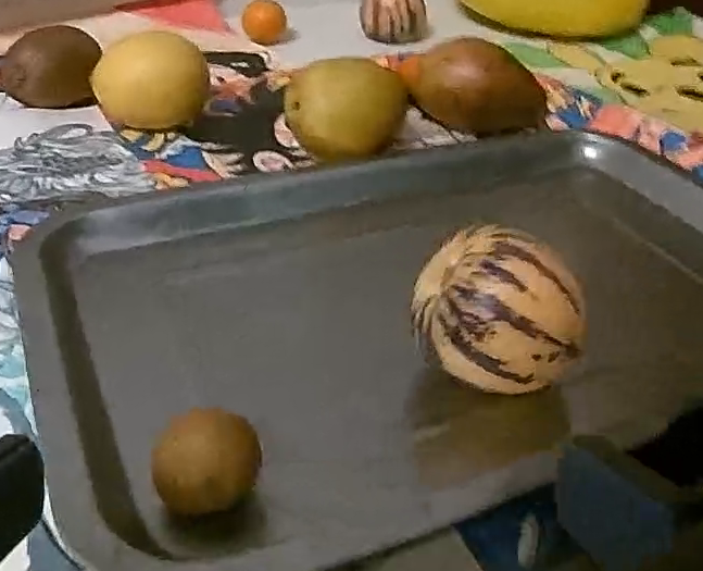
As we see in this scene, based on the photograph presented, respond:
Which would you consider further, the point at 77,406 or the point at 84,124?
the point at 84,124

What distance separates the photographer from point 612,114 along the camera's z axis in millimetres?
445

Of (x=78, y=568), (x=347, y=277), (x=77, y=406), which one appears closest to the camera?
(x=78, y=568)

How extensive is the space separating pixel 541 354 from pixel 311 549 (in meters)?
0.087

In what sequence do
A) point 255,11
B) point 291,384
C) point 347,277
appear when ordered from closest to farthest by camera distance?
point 291,384 → point 347,277 → point 255,11

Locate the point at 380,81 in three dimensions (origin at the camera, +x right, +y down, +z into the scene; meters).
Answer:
(0.015, -0.099, 0.382)

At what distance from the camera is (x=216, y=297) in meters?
0.298

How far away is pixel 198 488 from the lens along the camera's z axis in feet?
0.651

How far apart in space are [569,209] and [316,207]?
118 millimetres

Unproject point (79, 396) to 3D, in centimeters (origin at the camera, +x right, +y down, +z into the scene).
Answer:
(-8.3, 3.5, 23.6)

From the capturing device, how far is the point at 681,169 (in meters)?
0.372

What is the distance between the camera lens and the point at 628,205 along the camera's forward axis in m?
0.372

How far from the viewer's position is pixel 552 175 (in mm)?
395

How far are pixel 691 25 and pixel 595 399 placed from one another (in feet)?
1.672

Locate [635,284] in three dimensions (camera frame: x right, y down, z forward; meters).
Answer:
(0.116, 0.000, 0.316)

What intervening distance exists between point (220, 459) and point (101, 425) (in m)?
0.052

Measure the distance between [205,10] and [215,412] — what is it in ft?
1.550

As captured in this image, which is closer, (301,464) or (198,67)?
(301,464)

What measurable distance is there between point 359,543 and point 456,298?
7.4 centimetres

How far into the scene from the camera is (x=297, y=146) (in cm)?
42.0

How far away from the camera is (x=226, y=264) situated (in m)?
0.316

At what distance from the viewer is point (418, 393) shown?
259mm

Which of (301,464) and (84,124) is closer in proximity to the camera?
(301,464)
